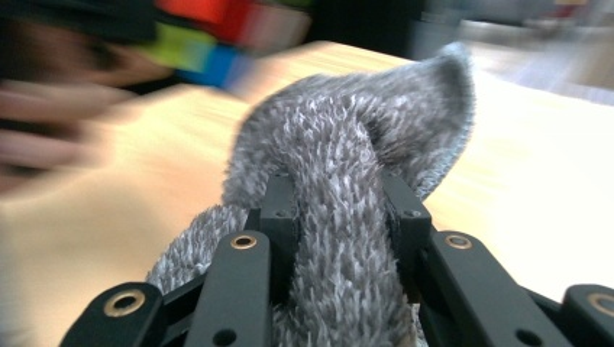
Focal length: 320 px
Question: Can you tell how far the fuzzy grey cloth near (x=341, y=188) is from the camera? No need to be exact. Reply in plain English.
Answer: The fuzzy grey cloth near (x=341, y=188) sits about 80 mm away.

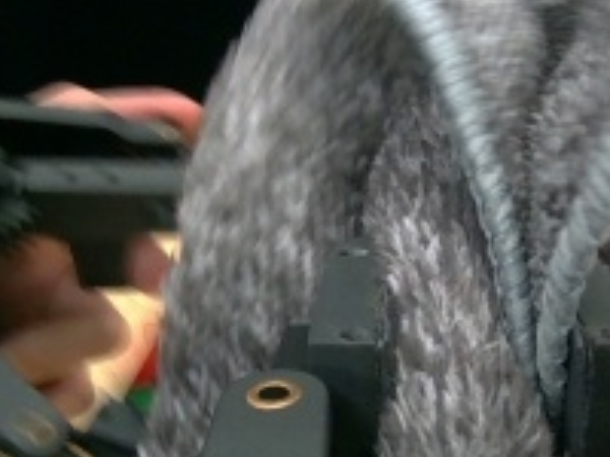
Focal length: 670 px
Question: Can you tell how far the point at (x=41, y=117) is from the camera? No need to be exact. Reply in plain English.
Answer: The point at (x=41, y=117) sits about 189 mm away.

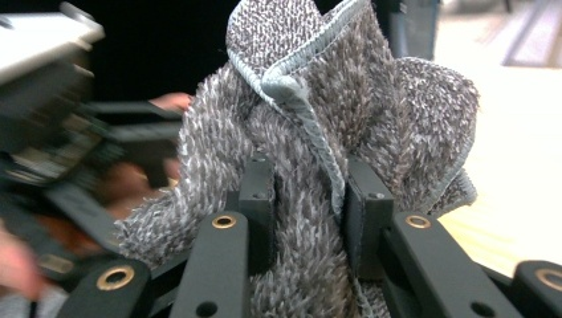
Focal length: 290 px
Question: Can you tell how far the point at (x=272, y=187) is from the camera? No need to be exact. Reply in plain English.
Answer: The point at (x=272, y=187) sits about 76 mm away.

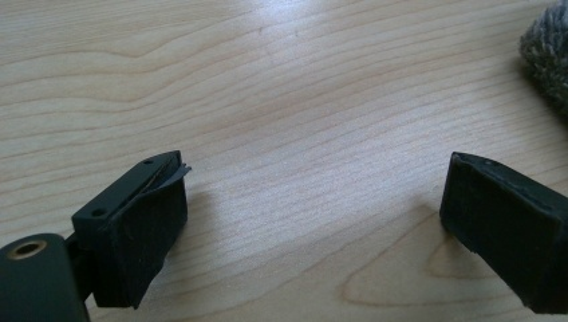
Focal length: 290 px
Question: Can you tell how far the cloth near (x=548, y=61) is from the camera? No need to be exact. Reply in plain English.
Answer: The cloth near (x=548, y=61) sits about 116 mm away.

